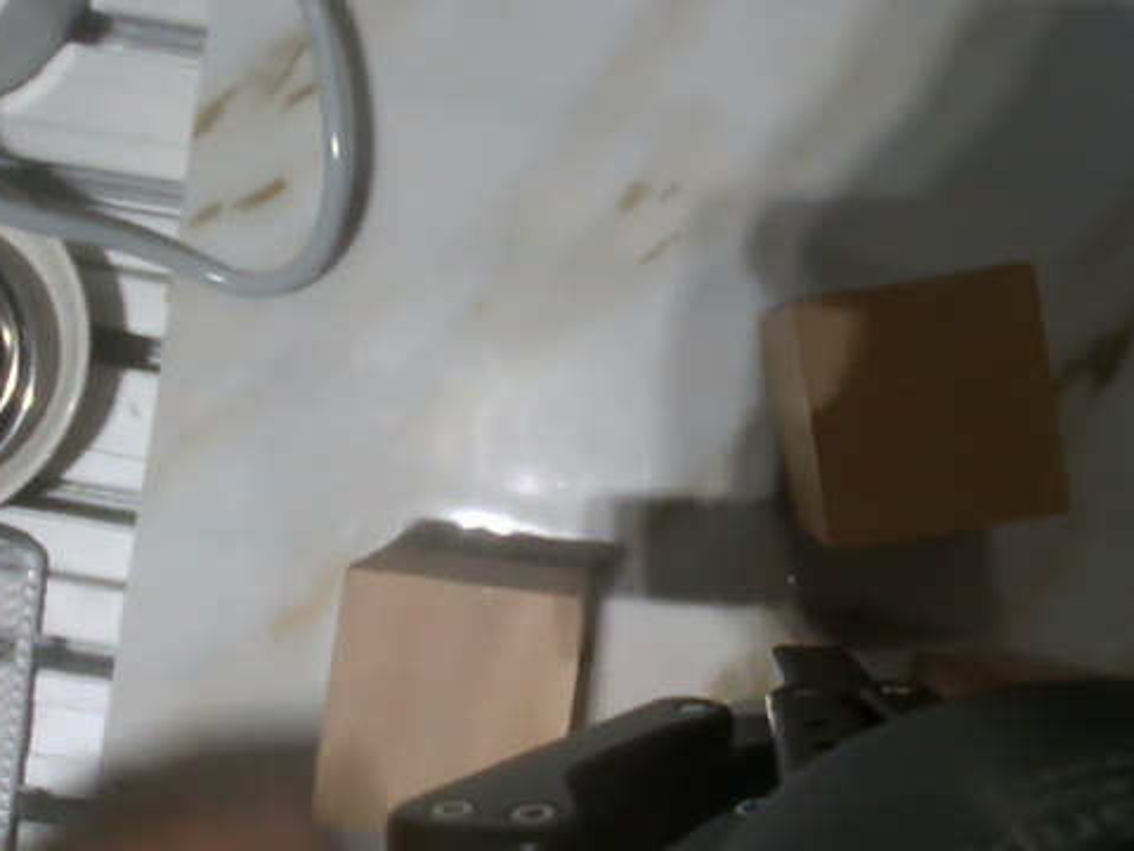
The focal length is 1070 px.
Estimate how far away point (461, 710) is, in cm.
25.6
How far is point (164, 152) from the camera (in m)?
0.311
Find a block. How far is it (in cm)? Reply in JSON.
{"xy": [910, 381], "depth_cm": 25.4}
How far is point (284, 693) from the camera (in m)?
0.313
